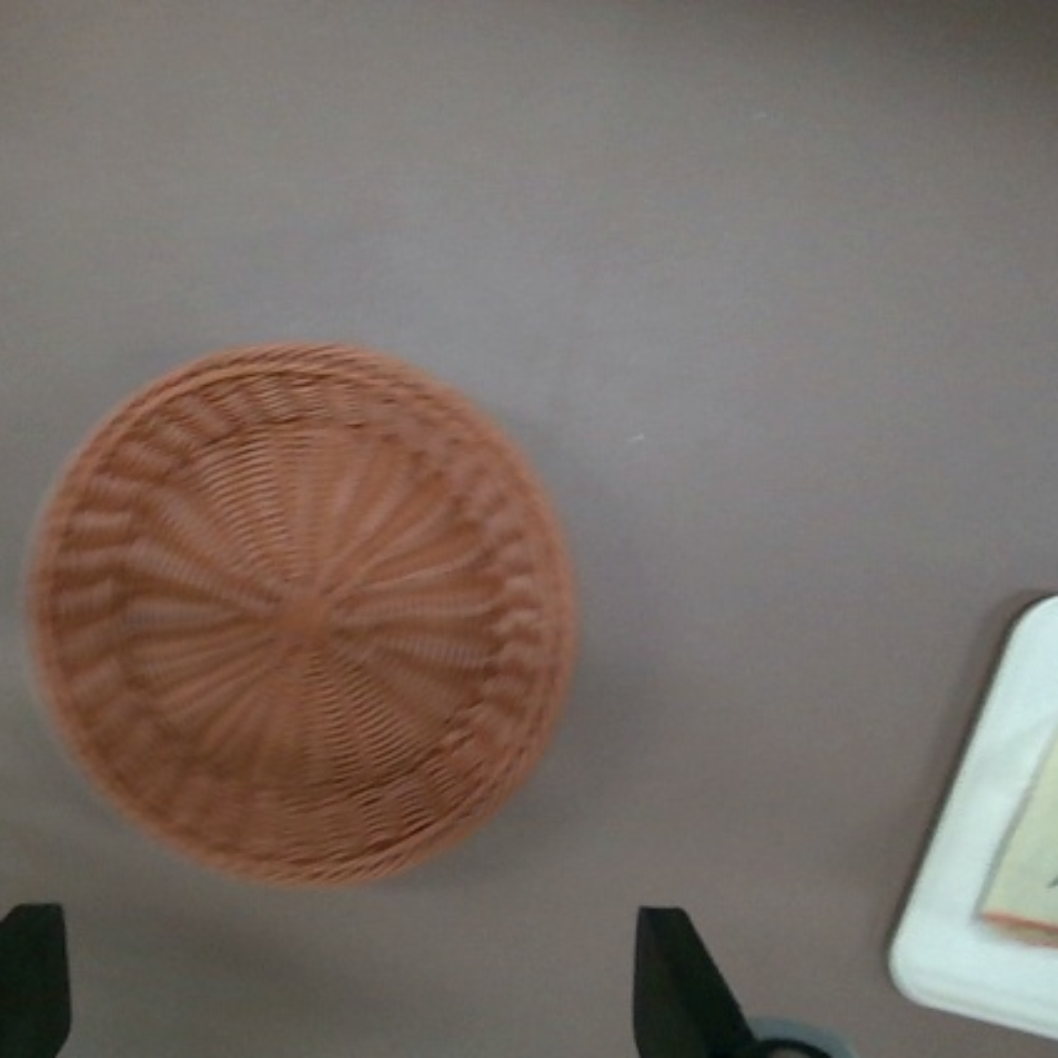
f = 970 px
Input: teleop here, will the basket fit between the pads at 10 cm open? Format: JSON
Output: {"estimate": false}
